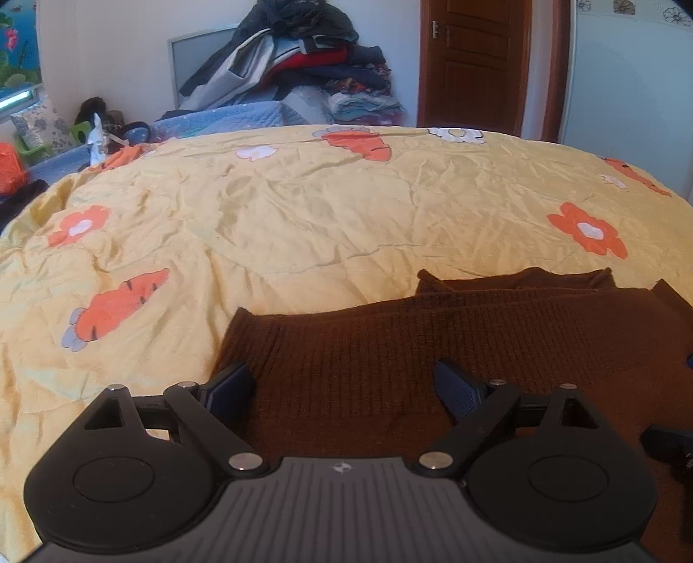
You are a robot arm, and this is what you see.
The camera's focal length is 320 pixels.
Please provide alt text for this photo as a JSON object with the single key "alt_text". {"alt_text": "A gripper holding a ribbed fabric item over a bed with a patterned cover, with a pile of clothes in the background."}
Please tell me the depth of the surface at (325, 14) as seen from the camera. From where the picture was taken, the surface at (325, 14) is about 133.4 cm away.
Tell which is farther away: the surface at (234, 75) or the yellow bed cover at (303, 217). From the camera's viewpoint, the farther of the surface at (234, 75) and the yellow bed cover at (303, 217) is the surface at (234, 75).
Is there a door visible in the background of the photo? Yes, a door is visible in the background.
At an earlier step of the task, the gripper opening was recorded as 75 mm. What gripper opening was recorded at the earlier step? 75 mm
Give me the depth of the surface at (409, 134). The camera sees the surface at (409, 134) at a depth of 48.2 cm.
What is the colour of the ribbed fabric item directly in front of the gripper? Dark brown
